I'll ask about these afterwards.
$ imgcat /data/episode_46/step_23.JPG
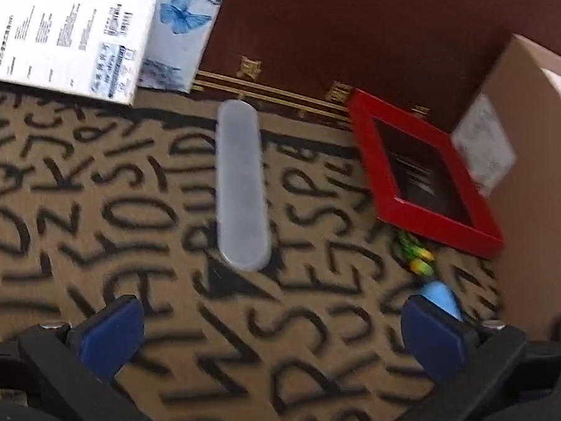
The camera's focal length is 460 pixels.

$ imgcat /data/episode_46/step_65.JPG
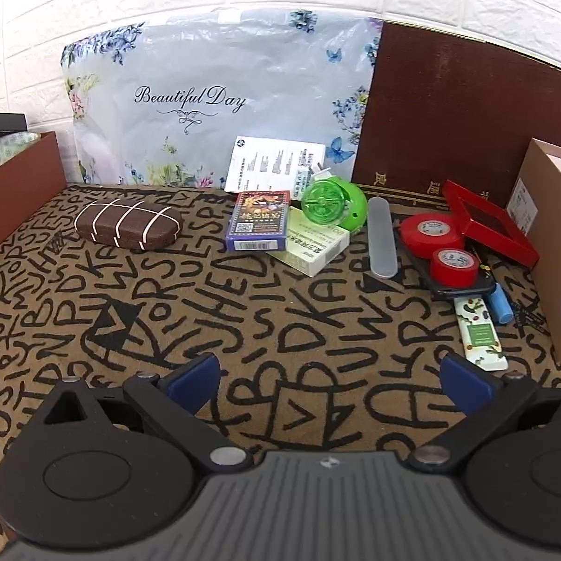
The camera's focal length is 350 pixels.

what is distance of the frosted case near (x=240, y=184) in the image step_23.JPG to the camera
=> 27.7 cm
